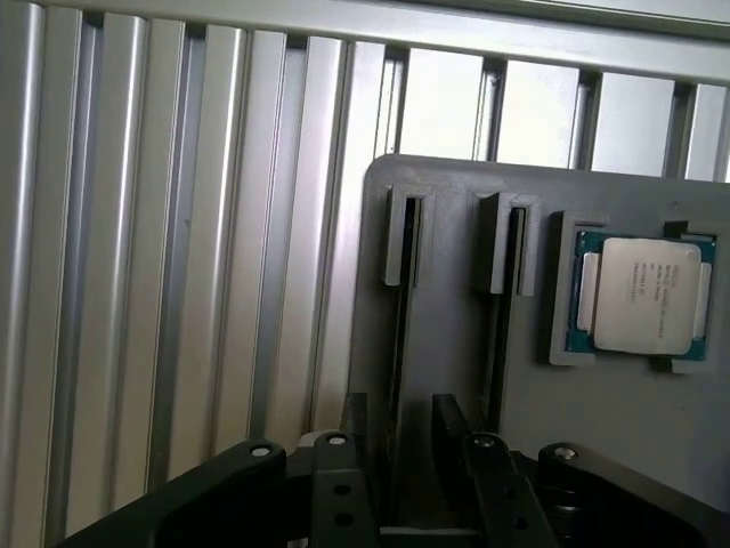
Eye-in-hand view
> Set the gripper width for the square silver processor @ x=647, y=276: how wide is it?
1.5 inches.
